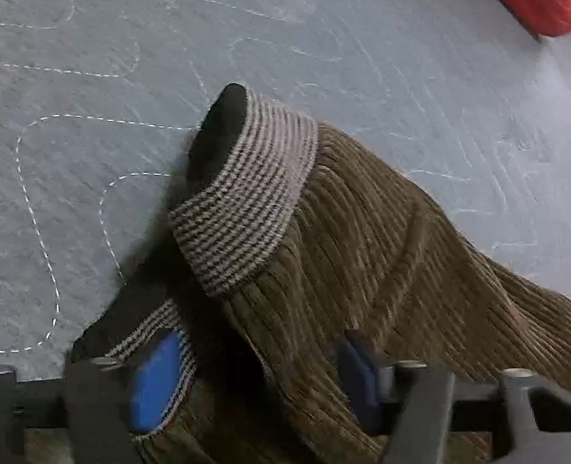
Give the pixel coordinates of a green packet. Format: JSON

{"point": null}

